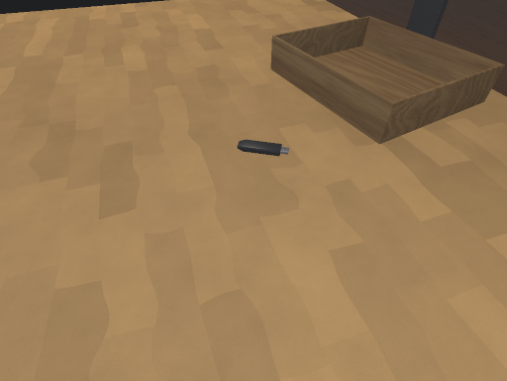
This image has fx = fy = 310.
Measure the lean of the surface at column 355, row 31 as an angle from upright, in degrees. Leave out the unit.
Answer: 0
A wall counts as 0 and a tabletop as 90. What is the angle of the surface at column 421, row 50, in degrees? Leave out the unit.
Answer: 0
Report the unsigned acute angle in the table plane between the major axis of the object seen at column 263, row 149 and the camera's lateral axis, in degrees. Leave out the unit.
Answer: 12
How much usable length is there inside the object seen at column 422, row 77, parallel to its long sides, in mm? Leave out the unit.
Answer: 187
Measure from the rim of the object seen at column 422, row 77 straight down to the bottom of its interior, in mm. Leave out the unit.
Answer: 39
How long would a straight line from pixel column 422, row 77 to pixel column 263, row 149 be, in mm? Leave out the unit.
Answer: 251
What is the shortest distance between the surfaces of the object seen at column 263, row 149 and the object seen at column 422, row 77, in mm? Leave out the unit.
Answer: 80
